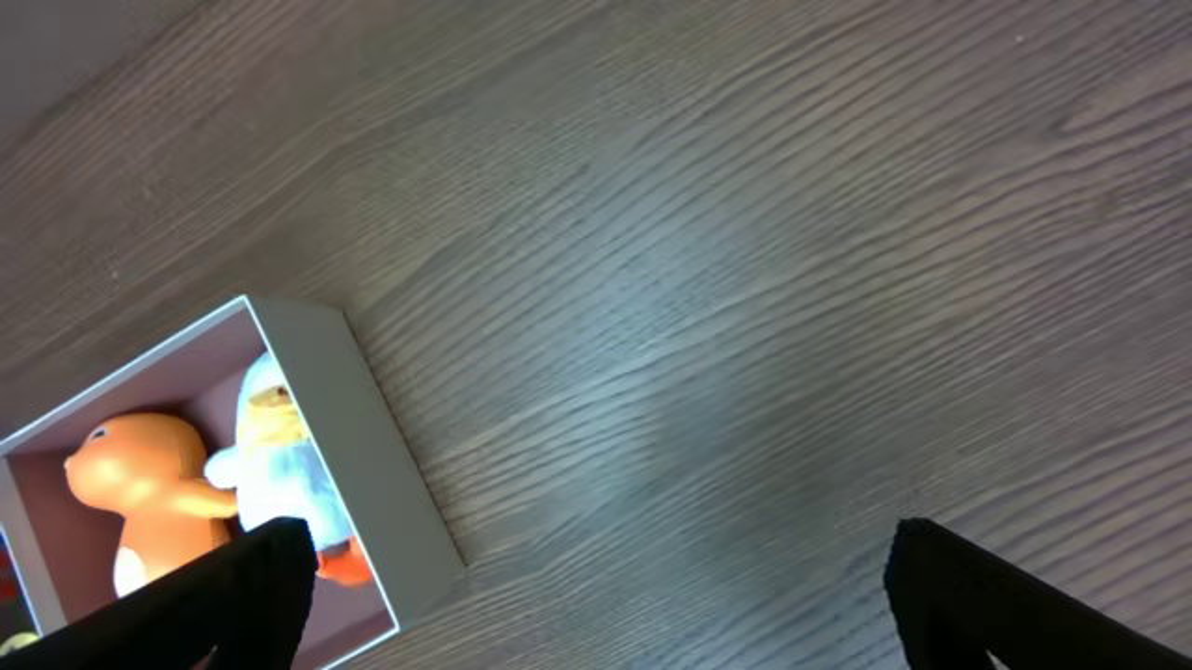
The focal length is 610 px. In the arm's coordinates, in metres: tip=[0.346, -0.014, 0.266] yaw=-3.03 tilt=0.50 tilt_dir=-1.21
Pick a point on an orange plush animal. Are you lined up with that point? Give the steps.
Orange plush animal: at (135, 468)
Going straight down, the gripper lands at: (654, 415)
Error right in the image ≈ -0.309 m
Error up in the image ≈ -0.034 m
Image right, in the arm's axes = (cos(yaw), sin(yaw)) = (cos(-3.03), sin(-3.03)) = (-0.994, -0.111)
Image up, in the arm's axes = (-sin(yaw), cos(yaw)) = (0.111, -0.994)
Move = error right × image right + error up × image up = -0.309 × (-0.994, -0.111) + (-0.034) × (0.111, -0.994) = (0.303, 0.068) m
New position = tip + move = (0.346, -0.014) + (0.303, 0.068) = (0.649, 0.054) m
Distance to move = √(0.303² + 0.068²) = 0.311 m
Lined up (within 0.02 m)? 0.311 ≥ 0.02, so no
